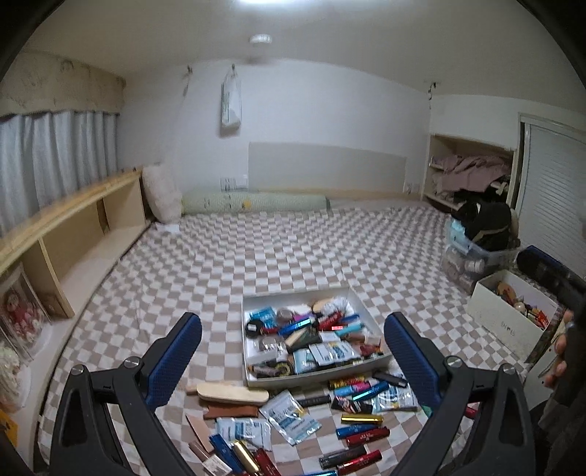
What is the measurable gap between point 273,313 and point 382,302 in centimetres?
33.3

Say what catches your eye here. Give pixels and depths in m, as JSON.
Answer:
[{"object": "tray", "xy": [370, 361], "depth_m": 0.398}]

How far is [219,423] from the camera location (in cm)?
29.7

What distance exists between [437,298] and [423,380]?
0.736m

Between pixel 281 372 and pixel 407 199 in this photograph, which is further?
pixel 407 199

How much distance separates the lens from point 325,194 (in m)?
1.482

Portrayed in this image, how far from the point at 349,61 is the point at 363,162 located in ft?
2.432

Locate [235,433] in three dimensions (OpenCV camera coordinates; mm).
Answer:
(-94, 310, 280)

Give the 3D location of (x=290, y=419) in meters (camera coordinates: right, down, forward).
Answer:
(0.000, 0.300, 0.320)

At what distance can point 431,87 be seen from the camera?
118.0 cm

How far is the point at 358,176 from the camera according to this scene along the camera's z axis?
1.470 metres

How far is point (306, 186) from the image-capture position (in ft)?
4.706

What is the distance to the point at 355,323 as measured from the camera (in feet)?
1.776

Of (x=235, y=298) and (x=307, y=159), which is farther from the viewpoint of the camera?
(x=307, y=159)

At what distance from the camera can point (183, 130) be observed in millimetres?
1103

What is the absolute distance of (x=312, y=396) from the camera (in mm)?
376

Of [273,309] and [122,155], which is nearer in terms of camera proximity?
[273,309]

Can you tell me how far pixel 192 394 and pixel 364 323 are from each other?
0.443 meters
